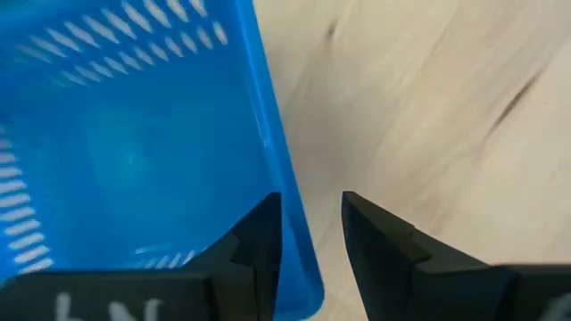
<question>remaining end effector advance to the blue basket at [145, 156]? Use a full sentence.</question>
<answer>In the pointing direction, the distance still to close between the jaws and the blue basket at [145, 156] is 0.043 meters.</answer>
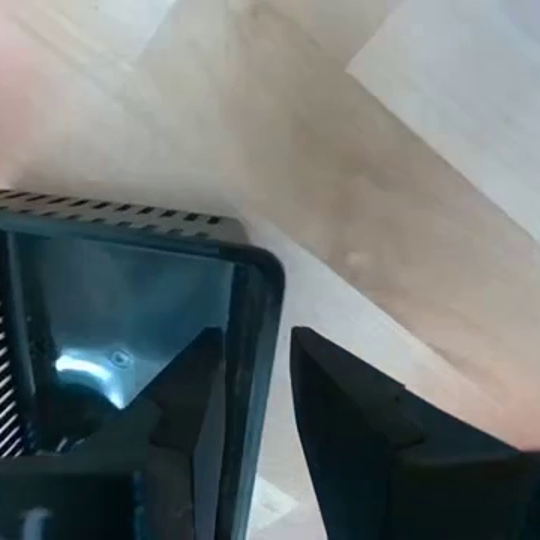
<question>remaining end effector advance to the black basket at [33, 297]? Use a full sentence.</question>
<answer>In the pointing direction, the distance still to close between the jaws and the black basket at [33, 297] is 0.071 meters.</answer>
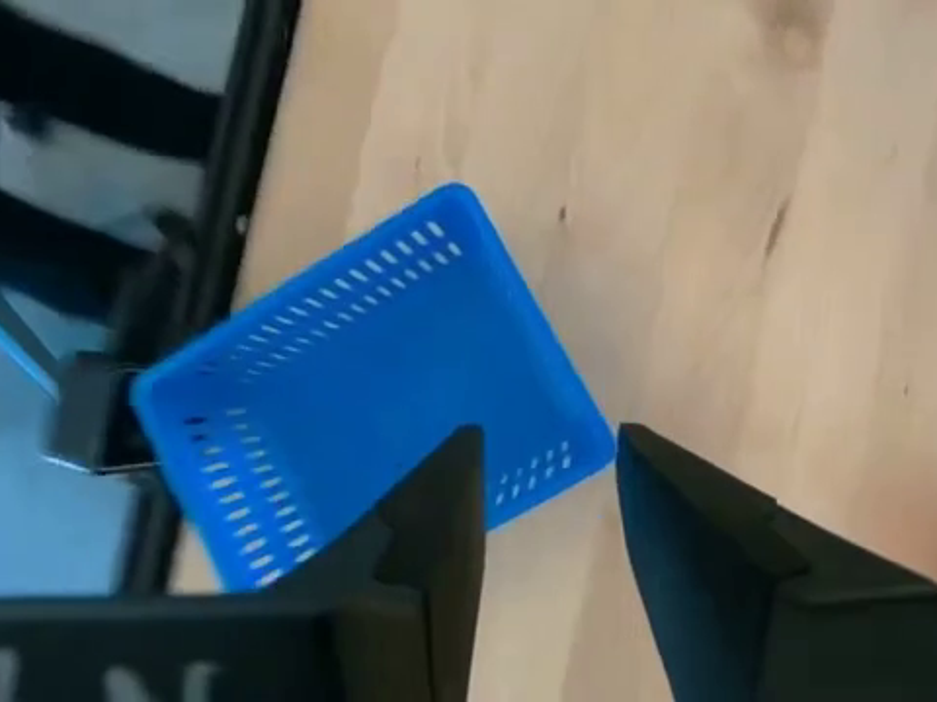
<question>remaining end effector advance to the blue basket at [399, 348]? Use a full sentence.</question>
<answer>In the pointing direction, the distance still to close between the jaws and the blue basket at [399, 348] is 0.170 meters.</answer>
